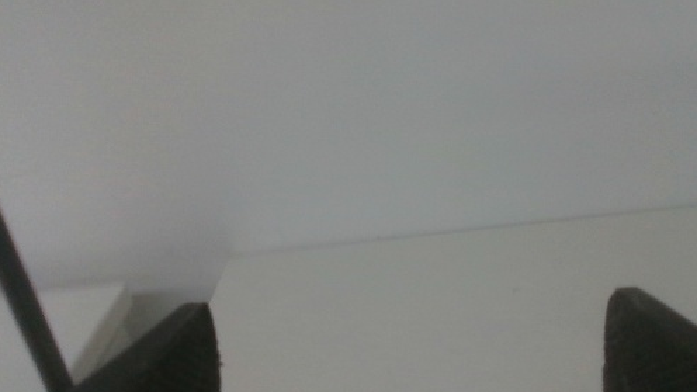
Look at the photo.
Operator: Could you estimate how far the thin dark rod at (4,264) is from the fingertips of the gripper?
Robot: 0.403 m
